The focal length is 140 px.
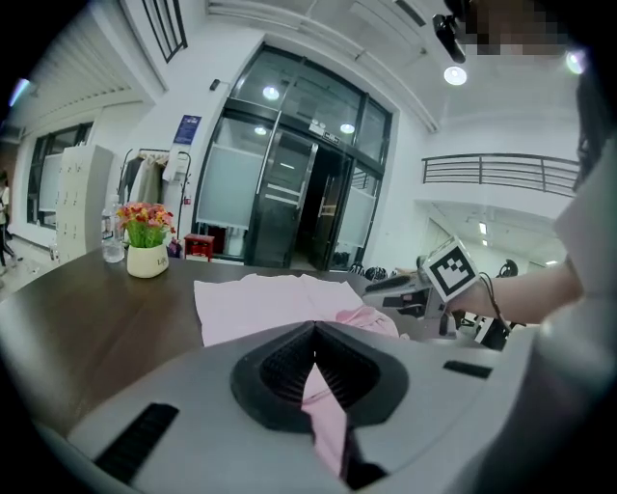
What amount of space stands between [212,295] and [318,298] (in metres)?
0.270

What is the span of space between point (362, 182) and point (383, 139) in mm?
1455

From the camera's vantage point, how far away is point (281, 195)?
235.8cm

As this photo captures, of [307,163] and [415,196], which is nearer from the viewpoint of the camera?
[307,163]

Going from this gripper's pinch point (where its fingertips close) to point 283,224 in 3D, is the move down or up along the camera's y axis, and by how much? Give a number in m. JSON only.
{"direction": "up", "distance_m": 0.492}

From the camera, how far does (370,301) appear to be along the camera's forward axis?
24.7cm

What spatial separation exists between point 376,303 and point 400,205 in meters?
3.767

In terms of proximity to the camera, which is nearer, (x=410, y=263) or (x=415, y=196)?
(x=415, y=196)

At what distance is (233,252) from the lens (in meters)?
2.366

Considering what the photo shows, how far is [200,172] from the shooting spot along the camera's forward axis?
67.65 inches

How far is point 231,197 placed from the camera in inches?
82.51

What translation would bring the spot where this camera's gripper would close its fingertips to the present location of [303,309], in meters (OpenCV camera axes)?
(-0.026, 0.088, 0.220)

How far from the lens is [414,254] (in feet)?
12.944

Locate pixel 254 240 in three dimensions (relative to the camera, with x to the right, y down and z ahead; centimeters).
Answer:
(-95.1, -14.7, 238.6)

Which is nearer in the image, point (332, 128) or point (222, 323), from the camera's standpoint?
point (222, 323)

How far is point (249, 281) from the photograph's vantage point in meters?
0.395

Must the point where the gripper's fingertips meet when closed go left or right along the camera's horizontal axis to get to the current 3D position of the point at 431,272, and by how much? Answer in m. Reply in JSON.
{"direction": "right", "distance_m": 0.157}

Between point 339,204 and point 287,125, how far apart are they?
1.720 metres

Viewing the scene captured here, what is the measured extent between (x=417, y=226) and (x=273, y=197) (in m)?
3.998

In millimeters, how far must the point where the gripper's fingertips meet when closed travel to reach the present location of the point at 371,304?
176

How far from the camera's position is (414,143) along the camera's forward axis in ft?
9.509

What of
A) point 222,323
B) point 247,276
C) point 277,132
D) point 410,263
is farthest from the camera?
point 410,263

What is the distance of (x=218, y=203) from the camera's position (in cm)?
203.7

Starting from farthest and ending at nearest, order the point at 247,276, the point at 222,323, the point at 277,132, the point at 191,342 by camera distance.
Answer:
the point at 277,132 → the point at 247,276 → the point at 222,323 → the point at 191,342

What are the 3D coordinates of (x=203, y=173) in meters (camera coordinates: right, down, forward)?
(-1.648, -1.175, 1.804)

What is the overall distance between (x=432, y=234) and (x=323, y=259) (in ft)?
13.920

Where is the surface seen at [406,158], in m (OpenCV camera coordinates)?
(2.366, -2.256, 2.909)
